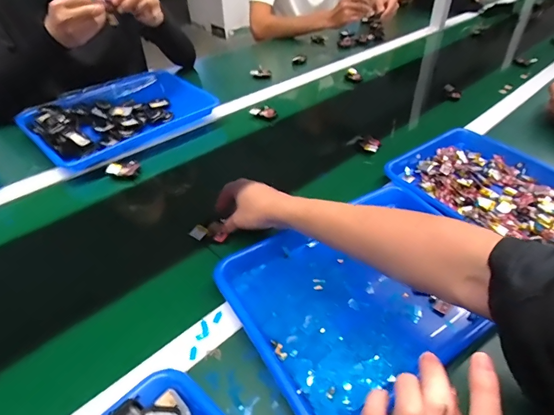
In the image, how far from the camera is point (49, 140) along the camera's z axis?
706 millimetres

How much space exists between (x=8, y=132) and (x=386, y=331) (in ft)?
2.559

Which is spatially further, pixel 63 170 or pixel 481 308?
pixel 63 170

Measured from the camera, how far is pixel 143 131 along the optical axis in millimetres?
747

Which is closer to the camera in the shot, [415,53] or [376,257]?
[376,257]

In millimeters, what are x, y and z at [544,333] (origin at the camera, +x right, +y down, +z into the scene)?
(206, 97, 278)

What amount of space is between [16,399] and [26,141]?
0.469 meters

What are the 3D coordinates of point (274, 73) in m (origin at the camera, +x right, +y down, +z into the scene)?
(-0.006, -0.451, 1.275)

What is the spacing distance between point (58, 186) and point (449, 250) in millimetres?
611

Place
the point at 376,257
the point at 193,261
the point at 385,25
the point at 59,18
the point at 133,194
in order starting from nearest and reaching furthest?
the point at 376,257 → the point at 193,261 → the point at 59,18 → the point at 133,194 → the point at 385,25

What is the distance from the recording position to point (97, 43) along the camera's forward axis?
0.914m

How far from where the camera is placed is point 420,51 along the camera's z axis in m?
1.203

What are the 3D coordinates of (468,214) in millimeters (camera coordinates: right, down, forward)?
(285, 11, 545)

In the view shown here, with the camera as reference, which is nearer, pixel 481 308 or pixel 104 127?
pixel 481 308

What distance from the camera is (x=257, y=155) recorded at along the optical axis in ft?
5.319

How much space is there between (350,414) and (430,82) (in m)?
1.216

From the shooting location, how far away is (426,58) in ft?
3.964

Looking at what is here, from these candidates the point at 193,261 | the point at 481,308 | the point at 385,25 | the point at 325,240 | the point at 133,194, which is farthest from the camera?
the point at 385,25

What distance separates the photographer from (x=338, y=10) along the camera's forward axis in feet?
3.623

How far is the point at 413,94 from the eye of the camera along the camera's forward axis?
1.336 meters

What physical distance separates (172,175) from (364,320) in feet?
2.250

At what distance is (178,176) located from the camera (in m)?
0.988

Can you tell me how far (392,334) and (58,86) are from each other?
34.76 inches
